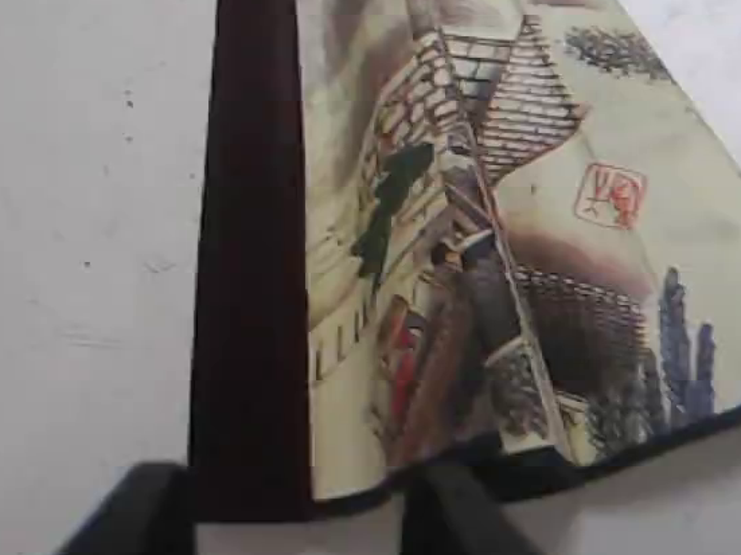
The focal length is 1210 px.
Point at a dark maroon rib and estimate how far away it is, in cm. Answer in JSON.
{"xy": [250, 449], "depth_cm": 28.2}
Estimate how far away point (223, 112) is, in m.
0.319
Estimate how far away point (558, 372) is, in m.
0.269
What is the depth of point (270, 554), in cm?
27.4
